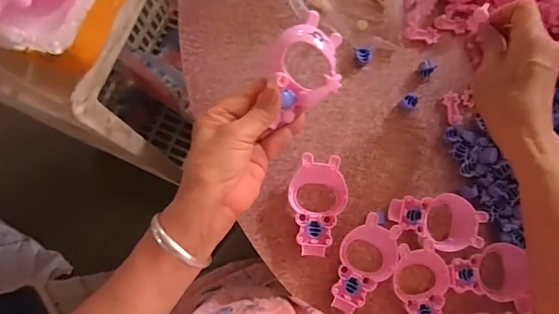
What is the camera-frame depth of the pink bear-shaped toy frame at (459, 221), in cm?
39.4
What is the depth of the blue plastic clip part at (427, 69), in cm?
41.3
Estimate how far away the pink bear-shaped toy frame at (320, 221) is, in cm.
38.0
